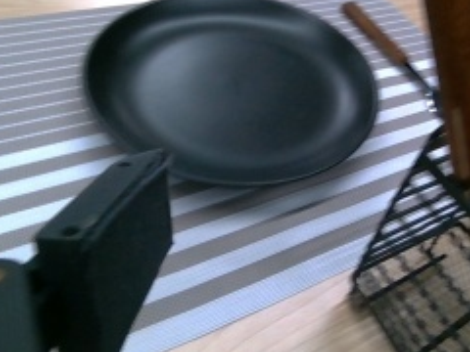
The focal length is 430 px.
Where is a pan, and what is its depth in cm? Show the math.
Location: (228, 83)
Edges: (85, 88), (375, 88)
Apparent size = 375 - 85 = 290 px
True size ≈ 20.1 cm
Depth = focal length × true size / apparent size = 430 × 20.1 / 290 = 29.8 cm
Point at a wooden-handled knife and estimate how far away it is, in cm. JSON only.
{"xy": [463, 90], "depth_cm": 11.6}
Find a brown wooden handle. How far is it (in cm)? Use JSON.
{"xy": [353, 10], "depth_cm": 42.3}
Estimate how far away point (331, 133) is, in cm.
30.3
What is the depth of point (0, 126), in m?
0.27
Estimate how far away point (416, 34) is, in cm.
43.1
